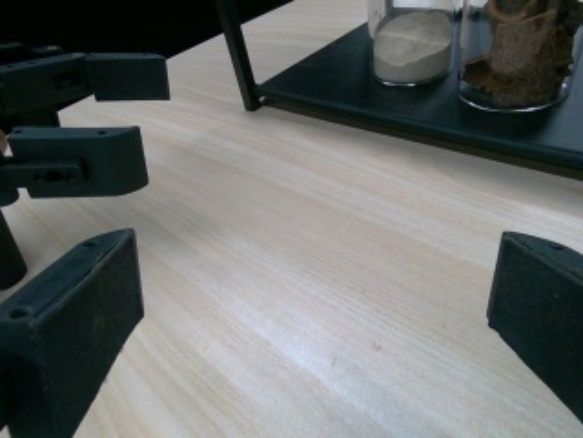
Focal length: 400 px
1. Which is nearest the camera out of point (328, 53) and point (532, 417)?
point (532, 417)
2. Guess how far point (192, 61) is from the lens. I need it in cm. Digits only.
45.4
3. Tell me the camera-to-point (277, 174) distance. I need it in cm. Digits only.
24.7
